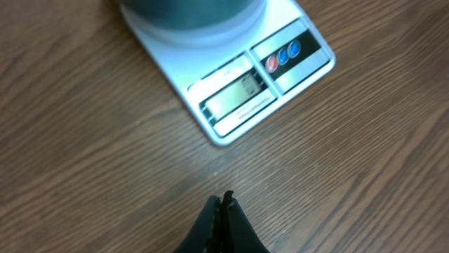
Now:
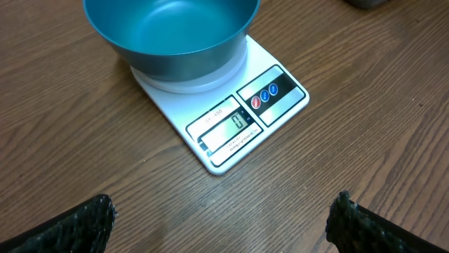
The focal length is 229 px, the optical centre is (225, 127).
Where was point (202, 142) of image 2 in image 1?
[206, 107]
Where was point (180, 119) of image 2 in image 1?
[181, 77]
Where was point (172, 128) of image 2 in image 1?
[171, 87]
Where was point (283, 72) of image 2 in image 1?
[307, 29]
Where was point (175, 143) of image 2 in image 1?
[173, 105]
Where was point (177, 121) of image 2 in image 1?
[177, 80]
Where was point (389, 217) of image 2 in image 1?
[400, 202]
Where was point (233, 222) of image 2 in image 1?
[236, 198]
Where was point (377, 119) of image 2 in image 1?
[405, 94]
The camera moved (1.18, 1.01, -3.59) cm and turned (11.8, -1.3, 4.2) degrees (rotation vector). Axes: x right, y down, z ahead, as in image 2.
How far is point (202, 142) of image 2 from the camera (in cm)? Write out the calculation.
In image 1: (206, 107)
Lens distortion: small
Corrected for the turn = (206, 107) rotated by (-11.8, 1.3, -4.2) degrees = (211, 156)
Parallax in y = 156 − 142 = 14 px
Pixels from centre = 156 − 127 = 29 px
Depth = (focal length × move down − pixels from centre × move ahead) ÷ parallax = (229 × 1.01 − 29 × (-3.59)) ÷ 14 = (231.29 − (-104.11)) ÷ 14 = 335.4 ÷ 14 = 24.0 cm
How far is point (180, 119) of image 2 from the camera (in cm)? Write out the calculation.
In image 1: (181, 77)
Lens distortion: small
Corrected for the turn = (181, 77) rotated by (-11.8, 1.3, -4.2) degrees = (186, 128)
Parallax in y = 128 − 119 = 9 px, too small to triangulate
Depth ≈ 24.6 cm
